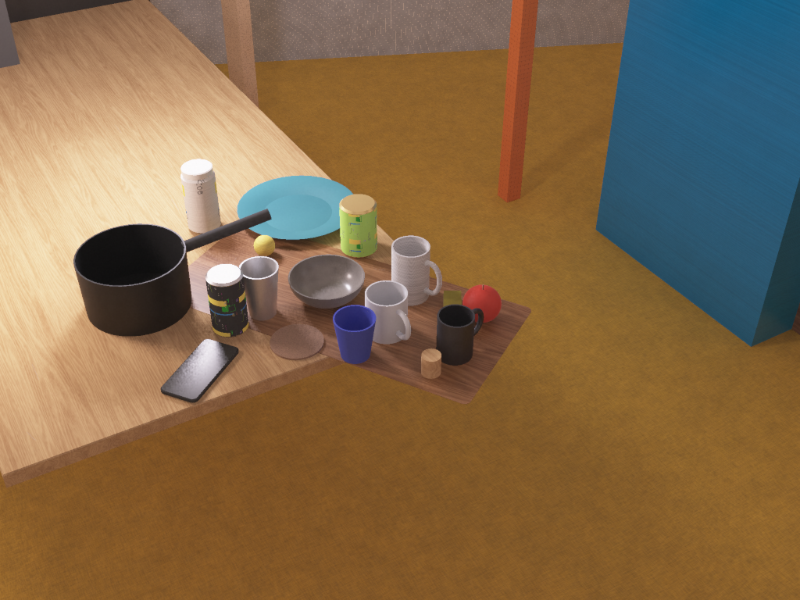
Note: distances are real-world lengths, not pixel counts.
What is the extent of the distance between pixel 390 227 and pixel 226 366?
174.3 centimetres

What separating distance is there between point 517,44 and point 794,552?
5.711 feet

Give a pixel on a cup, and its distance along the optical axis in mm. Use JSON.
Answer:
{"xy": [261, 286], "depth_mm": 1784}

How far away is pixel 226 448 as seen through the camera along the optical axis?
259.2cm

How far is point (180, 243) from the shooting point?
186.3cm

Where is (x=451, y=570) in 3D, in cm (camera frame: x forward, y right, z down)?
(228.8, 11.7, 62.2)

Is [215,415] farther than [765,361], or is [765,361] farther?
[765,361]

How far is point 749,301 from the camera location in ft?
9.41

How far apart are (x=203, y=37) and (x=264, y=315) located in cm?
287.8

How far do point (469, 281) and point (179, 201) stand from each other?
1.23 metres

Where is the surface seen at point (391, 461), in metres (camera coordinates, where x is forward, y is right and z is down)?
(2.558, -0.023, 0.414)

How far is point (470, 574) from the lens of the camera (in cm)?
228.0

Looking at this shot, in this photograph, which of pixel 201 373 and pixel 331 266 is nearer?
pixel 201 373

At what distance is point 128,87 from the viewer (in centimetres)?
261.7

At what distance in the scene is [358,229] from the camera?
1956 mm

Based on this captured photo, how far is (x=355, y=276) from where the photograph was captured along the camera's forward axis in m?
1.91

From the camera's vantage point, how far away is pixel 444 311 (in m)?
1.74

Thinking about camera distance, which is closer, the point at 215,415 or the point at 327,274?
the point at 327,274
